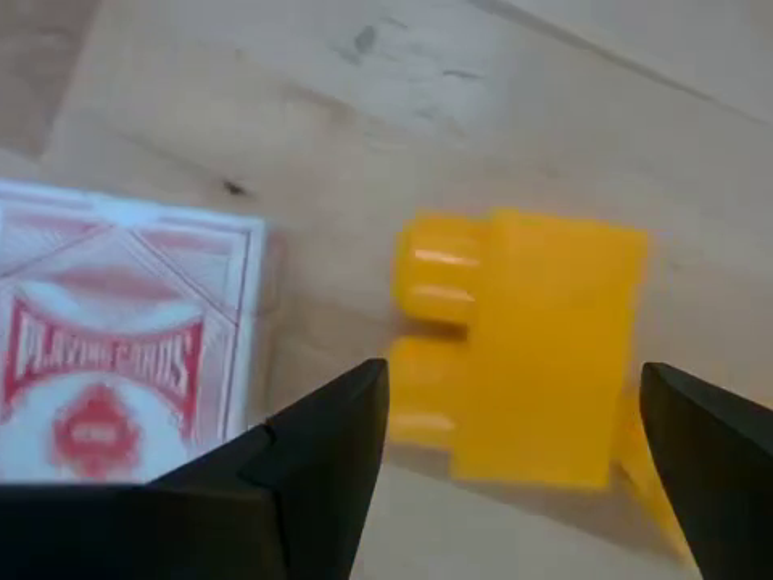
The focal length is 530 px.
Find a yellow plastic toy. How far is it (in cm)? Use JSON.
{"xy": [522, 276], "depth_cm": 12.2}
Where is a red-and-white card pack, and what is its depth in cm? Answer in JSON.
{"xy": [115, 282], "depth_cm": 12.4}
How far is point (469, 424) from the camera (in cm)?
12.4
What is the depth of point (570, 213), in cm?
15.3
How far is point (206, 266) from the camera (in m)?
0.125
